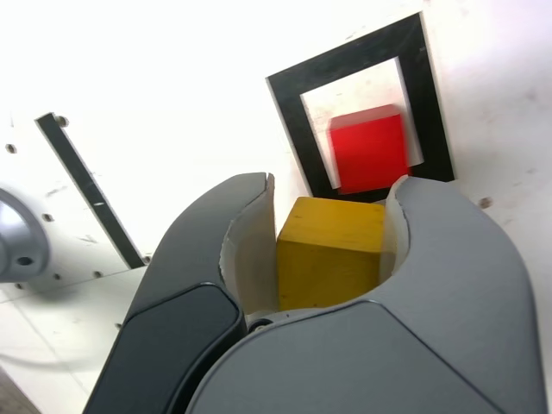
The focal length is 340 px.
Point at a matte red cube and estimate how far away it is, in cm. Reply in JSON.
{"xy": [368, 142], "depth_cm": 18.4}
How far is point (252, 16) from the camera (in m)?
0.208
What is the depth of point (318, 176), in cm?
24.3
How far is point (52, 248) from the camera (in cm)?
32.7
